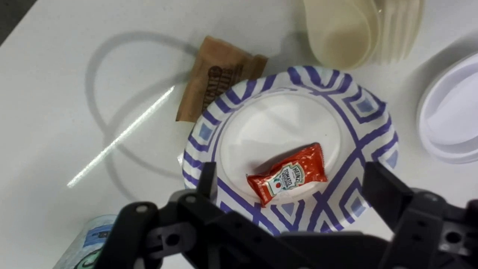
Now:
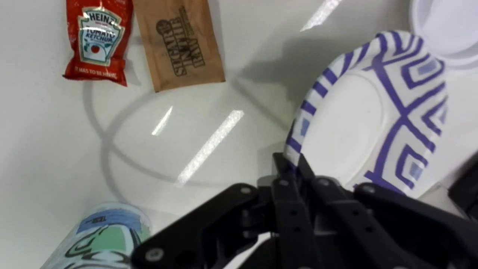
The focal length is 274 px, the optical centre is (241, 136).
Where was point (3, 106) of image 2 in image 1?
[33, 118]
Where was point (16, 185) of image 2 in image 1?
[29, 184]
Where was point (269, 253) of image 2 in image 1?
on the gripper
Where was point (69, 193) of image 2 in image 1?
[76, 199]
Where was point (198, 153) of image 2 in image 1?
hidden
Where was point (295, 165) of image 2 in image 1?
on the gripper
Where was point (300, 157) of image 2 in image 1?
on the gripper
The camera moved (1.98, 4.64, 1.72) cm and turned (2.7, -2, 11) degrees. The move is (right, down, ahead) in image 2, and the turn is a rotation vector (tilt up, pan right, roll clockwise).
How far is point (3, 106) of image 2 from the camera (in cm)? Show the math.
In image 1: (33, 118)
Lens distortion: small
Corrected for the turn = (33, 118) rotated by (-2.7, 2, -11) degrees = (49, 169)
Shift in y = 169 − 106 = 63 px
Pixels from centre = 169 − 136 = 33 px
Depth = (focal length × move down − pixels from centre × move ahead) ÷ shift = (274 × 4.64 − 33 × 1.72) ÷ 63 = (1271.36 − 56.76) ÷ 63 = 1214.6 ÷ 63 = 19.3 cm
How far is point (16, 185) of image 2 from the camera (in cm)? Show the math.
In image 1: (29, 184)
Lens distortion: small
Corrected for the turn = (29, 184) rotated by (-2.7, 2, -11) degrees = (55, 234)
Shift in y = 234 − 185 = 49 px
Pixels from centre = 234 − 136 = 98 px
Depth = (focal length × move down − pixels from centre × move ahead) ÷ shift = (274 × 4.64 − 98 × 1.72) ÷ 49 = (1271.36 − 168.56) ÷ 49 = 1102.8 ÷ 49 = 22.5 cm
